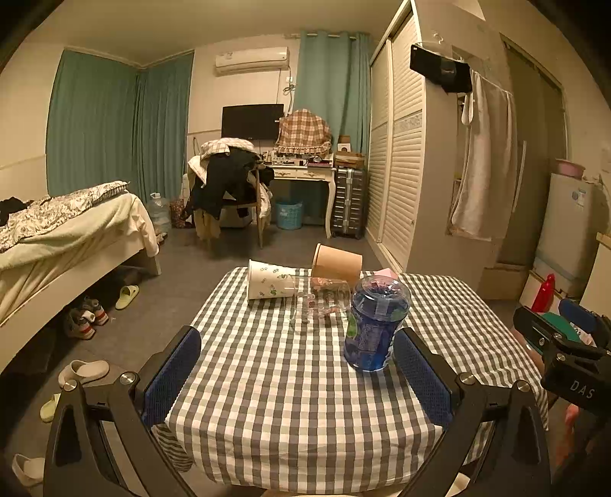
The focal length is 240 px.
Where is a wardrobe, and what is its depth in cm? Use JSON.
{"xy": [401, 153], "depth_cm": 143.8}
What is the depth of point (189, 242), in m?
2.07
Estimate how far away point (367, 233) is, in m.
2.35
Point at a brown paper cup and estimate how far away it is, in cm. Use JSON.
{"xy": [338, 262], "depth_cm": 40.9}
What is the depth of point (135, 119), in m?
2.32
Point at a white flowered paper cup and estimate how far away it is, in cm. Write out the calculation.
Location: (267, 283)
Endpoints: (248, 280), (295, 280)
Size in the image = 295 - 248 = 47 px
Actual size ≈ 8.0 cm
Depth = focal length * actual size / size in the image = 240 * 8.0 / 47 = 40.9 cm
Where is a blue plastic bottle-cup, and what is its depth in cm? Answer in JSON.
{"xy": [376, 325], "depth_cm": 23.6}
